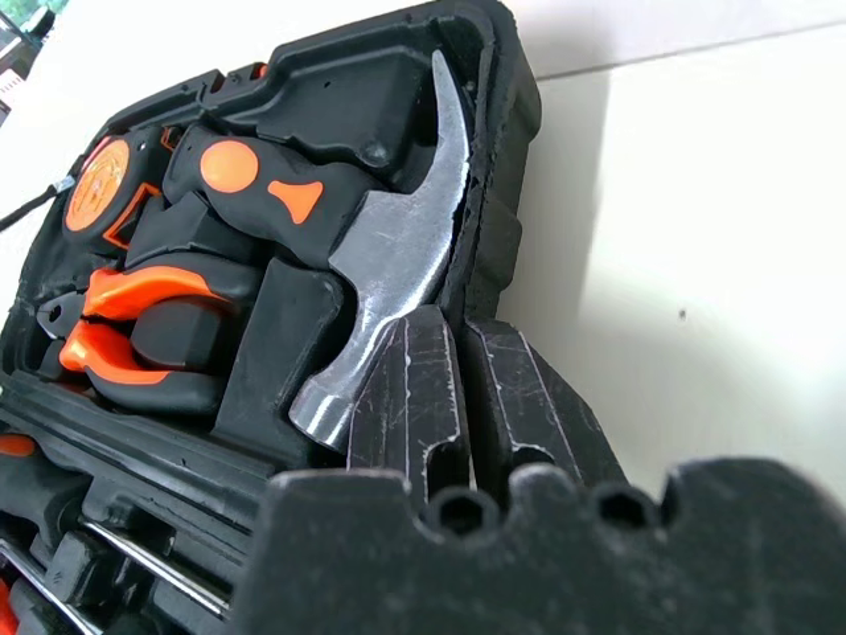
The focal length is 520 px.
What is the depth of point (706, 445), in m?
0.11
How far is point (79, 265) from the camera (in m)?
0.22
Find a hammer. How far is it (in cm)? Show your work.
Position in the image: (385, 266)
Edges: (301, 430), (462, 116)
Apparent size = sqrt((462 - 301)^2 + (430 - 116)^2) = 353 px
True size ≈ 8.2 cm
Depth = focal length * true size / apparent size = 520 * 8.2 / 353 = 12.1 cm
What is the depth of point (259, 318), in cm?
13.9
